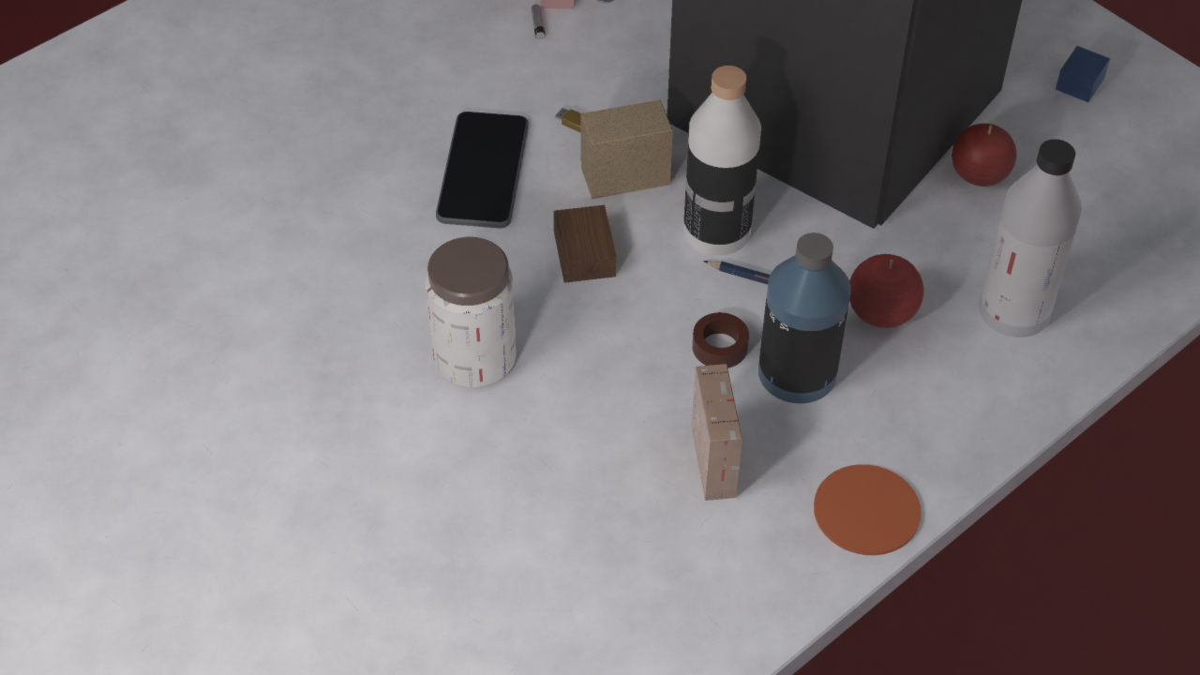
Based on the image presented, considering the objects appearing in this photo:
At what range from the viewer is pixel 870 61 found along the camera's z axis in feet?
5.42

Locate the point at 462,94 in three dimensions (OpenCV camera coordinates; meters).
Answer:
(-0.139, -0.246, 1.906)

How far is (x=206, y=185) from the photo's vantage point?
1823mm

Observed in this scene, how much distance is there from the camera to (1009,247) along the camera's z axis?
163.3 cm

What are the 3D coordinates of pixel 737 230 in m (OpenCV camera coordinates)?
(0.127, -0.099, 1.748)

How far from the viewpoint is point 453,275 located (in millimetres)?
1584

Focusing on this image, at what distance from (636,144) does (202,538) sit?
544 millimetres

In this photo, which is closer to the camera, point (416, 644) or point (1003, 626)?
point (416, 644)

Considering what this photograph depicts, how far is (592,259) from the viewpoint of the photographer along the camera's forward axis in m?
1.73

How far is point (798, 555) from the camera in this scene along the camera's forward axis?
1558mm

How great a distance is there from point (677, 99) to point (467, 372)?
0.39 m

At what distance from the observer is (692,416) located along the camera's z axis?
5.336 ft

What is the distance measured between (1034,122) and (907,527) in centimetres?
51.9

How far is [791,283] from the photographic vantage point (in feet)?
5.14

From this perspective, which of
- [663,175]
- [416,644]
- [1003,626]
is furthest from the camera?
[1003,626]

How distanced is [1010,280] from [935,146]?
0.21 m

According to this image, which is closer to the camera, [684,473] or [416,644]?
[416,644]
